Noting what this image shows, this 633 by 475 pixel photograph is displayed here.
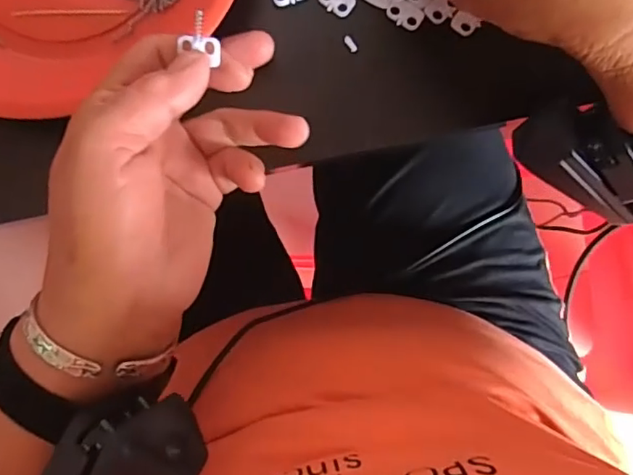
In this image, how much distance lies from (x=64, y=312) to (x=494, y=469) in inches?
6.43

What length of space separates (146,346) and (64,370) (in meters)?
0.03

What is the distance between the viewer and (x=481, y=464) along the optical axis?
21.1 cm

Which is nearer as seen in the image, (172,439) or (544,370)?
(172,439)

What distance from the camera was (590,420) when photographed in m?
0.33

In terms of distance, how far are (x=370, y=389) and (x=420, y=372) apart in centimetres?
3.2

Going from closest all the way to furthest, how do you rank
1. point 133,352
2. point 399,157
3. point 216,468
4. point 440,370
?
point 133,352 < point 216,468 < point 440,370 < point 399,157

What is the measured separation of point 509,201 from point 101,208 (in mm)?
311

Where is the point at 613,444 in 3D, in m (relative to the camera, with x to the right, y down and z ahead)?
(0.163, 0.113, 0.324)

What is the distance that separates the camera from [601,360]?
626mm

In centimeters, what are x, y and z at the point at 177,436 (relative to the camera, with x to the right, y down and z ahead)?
(-4.8, 6.8, 19.9)

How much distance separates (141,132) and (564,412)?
0.27 meters

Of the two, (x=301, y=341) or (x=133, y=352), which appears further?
(x=301, y=341)

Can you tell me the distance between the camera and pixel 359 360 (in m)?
0.32

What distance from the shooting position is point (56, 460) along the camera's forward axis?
0.675 ft

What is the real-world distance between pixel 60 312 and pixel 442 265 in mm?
274

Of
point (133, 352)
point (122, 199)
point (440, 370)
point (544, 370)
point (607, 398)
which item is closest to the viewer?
point (122, 199)

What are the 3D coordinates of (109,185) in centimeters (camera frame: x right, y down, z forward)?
(-7.2, -1.8, 19.2)

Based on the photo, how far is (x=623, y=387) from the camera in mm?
604

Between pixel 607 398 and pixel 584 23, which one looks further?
pixel 607 398

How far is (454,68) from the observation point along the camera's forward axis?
0.34m

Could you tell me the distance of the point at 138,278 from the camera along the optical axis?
0.21 m

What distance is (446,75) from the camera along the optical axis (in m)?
0.34
